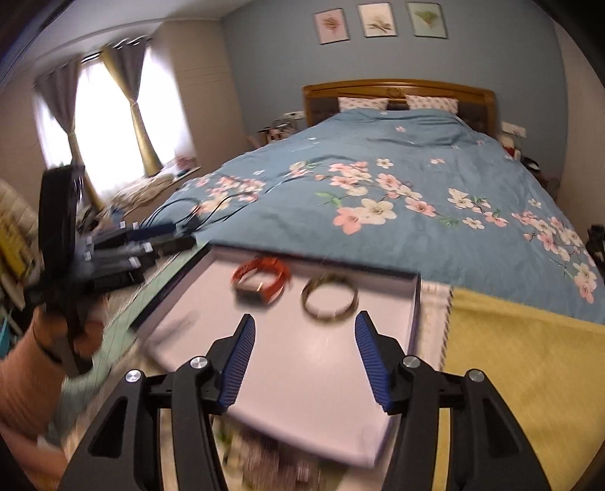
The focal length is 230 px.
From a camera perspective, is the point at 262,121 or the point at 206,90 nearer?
the point at 206,90

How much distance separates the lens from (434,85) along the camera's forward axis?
4.174ft

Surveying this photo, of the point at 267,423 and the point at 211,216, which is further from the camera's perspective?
the point at 211,216

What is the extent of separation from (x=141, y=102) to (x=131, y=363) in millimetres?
2738

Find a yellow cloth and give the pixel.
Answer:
(522,378)

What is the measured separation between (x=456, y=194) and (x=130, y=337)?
872 millimetres

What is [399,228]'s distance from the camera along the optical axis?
0.45 m

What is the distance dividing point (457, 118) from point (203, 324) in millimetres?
1948

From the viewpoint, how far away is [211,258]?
0.34 metres

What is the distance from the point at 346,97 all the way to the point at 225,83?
1.51 m

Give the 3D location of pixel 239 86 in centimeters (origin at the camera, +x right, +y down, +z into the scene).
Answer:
(-79.9, -216.2, 218.3)

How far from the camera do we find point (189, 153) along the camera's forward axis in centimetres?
213.6

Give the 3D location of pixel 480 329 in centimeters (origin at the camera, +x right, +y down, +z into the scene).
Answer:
(17.9, 6.9, 17.9)

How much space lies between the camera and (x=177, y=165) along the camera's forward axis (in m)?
2.20

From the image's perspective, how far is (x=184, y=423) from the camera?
4.5cm

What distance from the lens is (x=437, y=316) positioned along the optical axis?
0.21 meters

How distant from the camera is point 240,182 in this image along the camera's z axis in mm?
963
